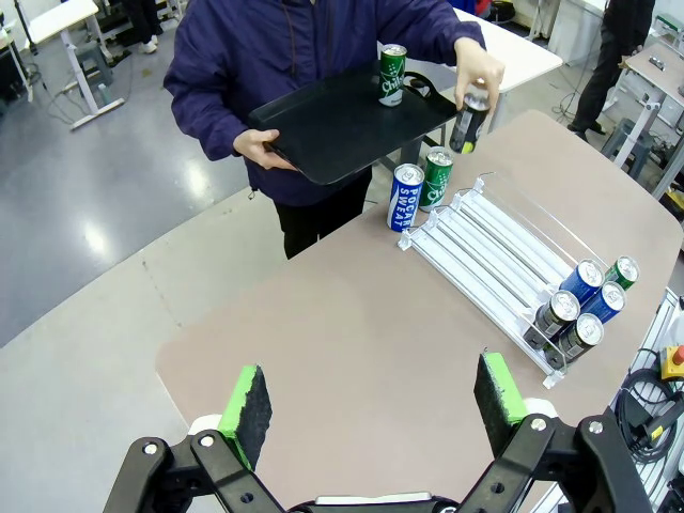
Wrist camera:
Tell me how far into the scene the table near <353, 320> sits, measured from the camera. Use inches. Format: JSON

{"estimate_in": 24.9}

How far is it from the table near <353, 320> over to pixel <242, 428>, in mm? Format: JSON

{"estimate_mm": 528}

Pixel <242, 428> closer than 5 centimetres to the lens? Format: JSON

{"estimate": false}

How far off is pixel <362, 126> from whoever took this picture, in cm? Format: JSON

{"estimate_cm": 73.2}

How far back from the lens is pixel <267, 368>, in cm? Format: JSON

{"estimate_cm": 58.6}

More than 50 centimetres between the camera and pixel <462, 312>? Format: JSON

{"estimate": true}

